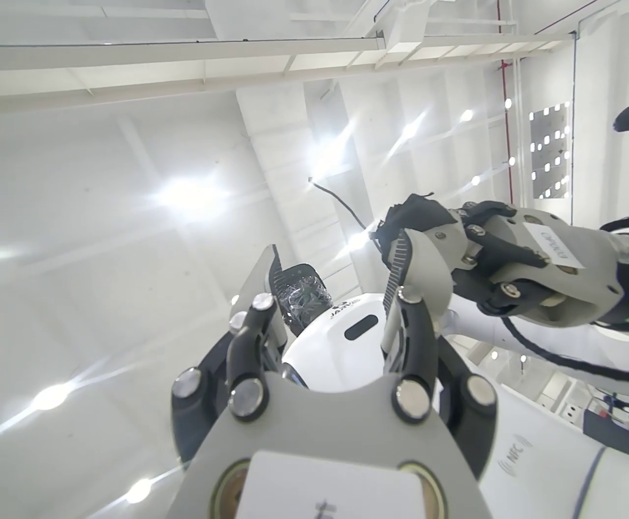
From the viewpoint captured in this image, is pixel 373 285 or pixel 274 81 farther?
pixel 373 285

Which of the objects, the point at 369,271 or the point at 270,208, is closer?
the point at 270,208

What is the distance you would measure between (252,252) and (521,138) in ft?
20.495

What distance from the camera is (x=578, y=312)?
143 millimetres

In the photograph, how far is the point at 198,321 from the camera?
2.387 metres

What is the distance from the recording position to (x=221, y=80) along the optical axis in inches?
76.75

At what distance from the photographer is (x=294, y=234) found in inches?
103.12

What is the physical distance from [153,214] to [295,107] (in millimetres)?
1820

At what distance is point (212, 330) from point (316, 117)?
2907mm

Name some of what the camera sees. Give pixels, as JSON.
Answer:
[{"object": "tie", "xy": [339, 198]}]

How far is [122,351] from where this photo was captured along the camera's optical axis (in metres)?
2.093

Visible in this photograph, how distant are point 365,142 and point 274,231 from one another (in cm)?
179.0

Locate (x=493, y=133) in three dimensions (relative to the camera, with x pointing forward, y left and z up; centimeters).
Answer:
(457.2, -334.4, 228.2)

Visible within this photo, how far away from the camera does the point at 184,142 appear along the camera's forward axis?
219.9cm

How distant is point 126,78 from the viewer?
158.5cm

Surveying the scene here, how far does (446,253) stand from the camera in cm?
16.2

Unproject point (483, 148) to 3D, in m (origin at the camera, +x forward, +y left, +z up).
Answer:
(4.463, -3.068, 1.920)

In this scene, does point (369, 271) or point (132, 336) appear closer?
point (132, 336)
